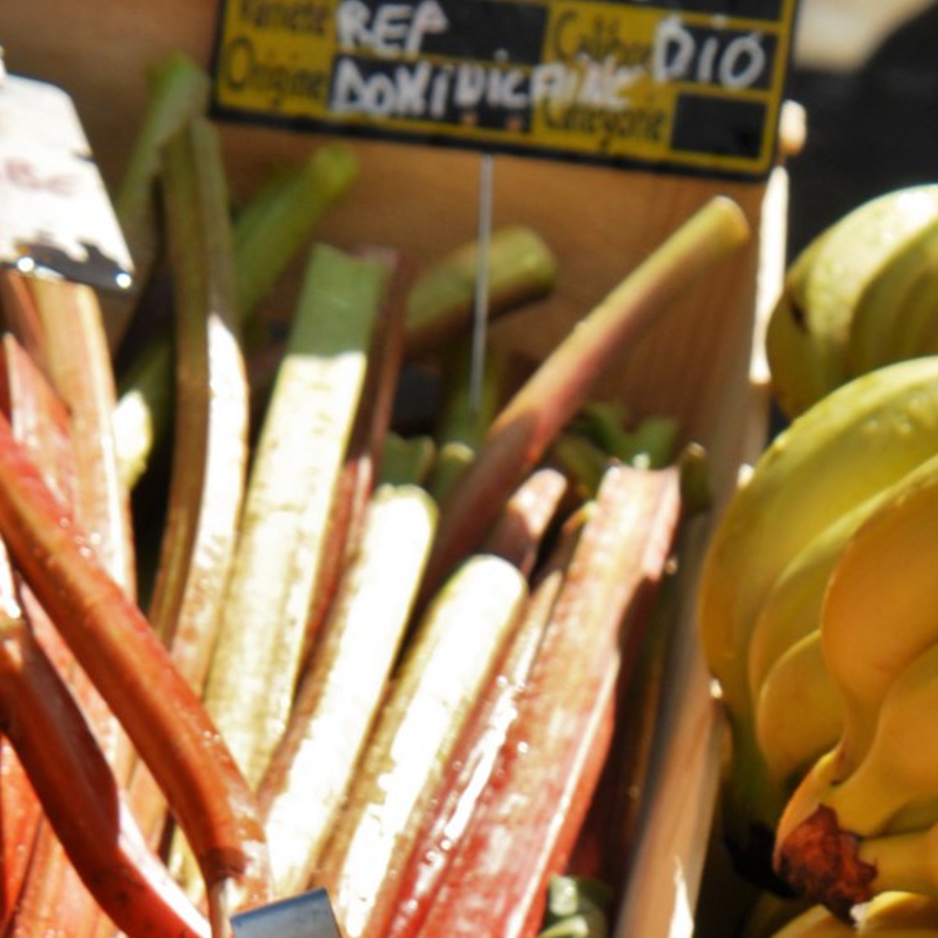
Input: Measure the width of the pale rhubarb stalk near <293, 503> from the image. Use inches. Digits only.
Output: 1.1
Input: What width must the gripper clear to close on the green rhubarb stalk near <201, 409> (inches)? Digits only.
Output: 0.9
